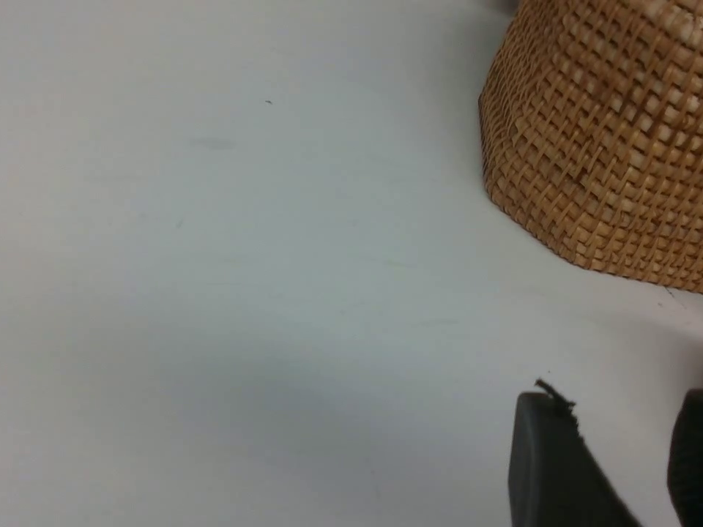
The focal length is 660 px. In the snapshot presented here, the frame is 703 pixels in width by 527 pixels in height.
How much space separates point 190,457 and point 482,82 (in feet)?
1.014

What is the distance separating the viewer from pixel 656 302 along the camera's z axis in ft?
1.016

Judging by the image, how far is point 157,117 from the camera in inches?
12.44

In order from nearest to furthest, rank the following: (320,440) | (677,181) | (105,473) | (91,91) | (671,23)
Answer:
(105,473)
(320,440)
(671,23)
(677,181)
(91,91)

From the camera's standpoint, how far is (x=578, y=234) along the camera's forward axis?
0.304 metres

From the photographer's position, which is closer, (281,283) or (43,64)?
(281,283)

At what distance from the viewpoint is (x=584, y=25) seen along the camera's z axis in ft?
0.908

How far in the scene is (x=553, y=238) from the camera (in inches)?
12.39

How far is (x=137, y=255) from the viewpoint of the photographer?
0.254 m

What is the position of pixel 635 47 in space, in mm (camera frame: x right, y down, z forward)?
(111, -84, 258)

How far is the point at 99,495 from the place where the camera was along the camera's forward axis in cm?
18.9

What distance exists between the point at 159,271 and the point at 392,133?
159mm

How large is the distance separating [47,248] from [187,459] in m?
0.100

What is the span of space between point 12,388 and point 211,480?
0.068 metres

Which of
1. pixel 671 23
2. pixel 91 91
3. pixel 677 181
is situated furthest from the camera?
pixel 91 91

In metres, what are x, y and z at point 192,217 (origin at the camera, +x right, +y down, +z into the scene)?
(-0.066, -0.019, 0.275)

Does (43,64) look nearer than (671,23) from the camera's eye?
No

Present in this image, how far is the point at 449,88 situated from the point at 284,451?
0.269m

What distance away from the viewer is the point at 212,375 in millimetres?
225

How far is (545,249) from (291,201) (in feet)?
0.407

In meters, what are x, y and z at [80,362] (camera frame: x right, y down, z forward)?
(-0.088, 0.032, 0.217)

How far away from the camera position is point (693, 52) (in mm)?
244

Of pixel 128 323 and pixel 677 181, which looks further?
pixel 677 181
